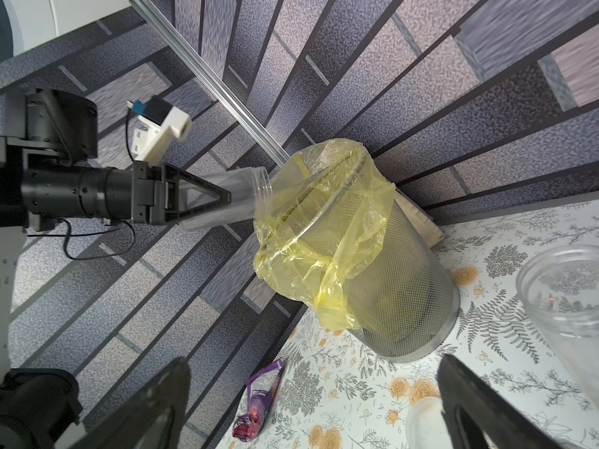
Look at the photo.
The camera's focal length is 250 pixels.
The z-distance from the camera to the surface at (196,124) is 76 centimeters.
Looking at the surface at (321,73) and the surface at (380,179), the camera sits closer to the surface at (380,179).
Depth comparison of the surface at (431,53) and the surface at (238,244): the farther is the surface at (238,244).
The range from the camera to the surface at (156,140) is 31 centimeters.
